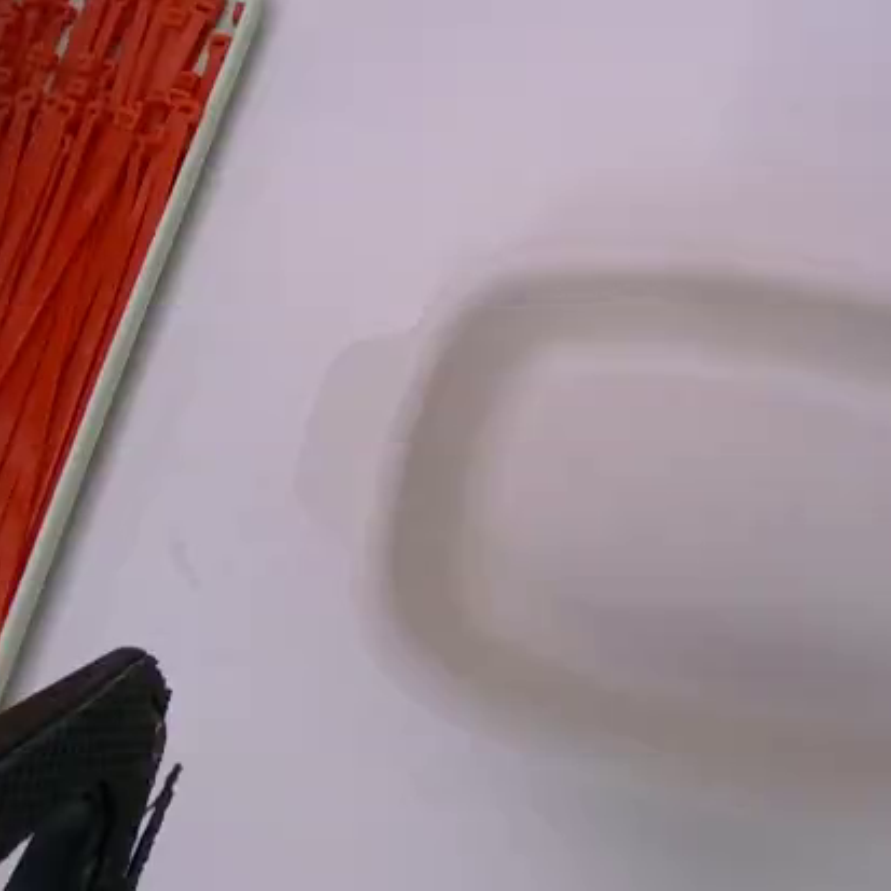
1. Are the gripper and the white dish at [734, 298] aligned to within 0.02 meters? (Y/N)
N
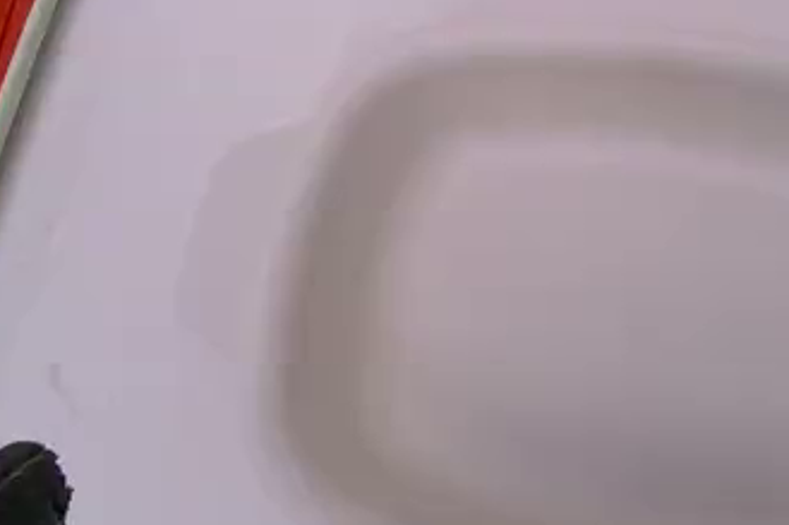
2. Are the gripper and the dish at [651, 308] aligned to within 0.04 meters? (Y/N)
N
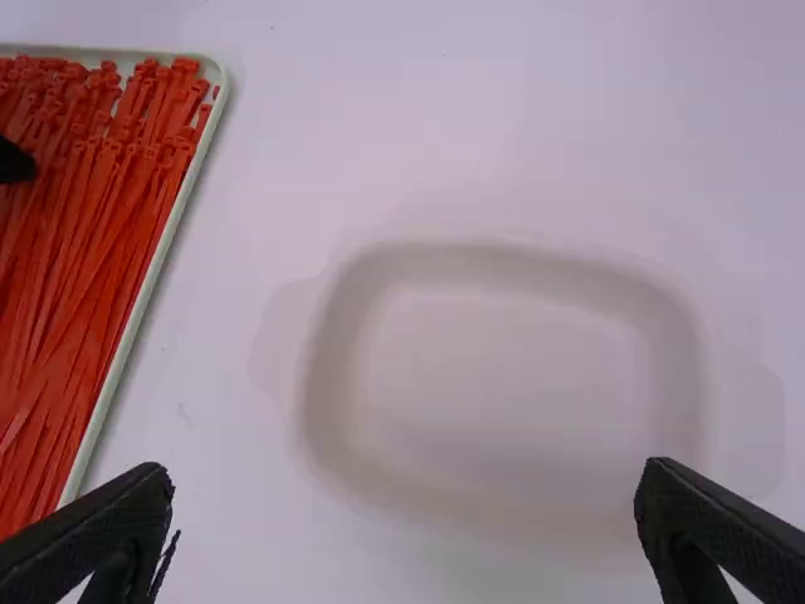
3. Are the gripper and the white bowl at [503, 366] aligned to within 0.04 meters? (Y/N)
N
